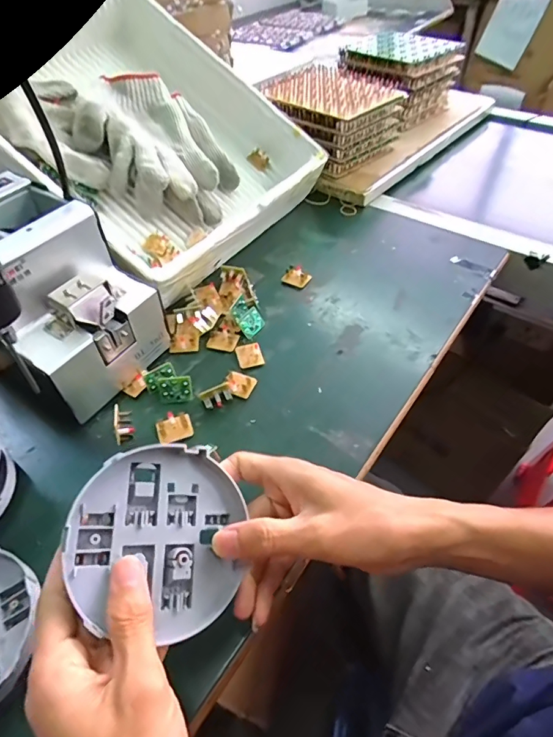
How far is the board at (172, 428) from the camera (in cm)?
39.7
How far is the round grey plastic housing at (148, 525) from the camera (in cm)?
25.9
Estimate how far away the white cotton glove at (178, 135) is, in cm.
56.3
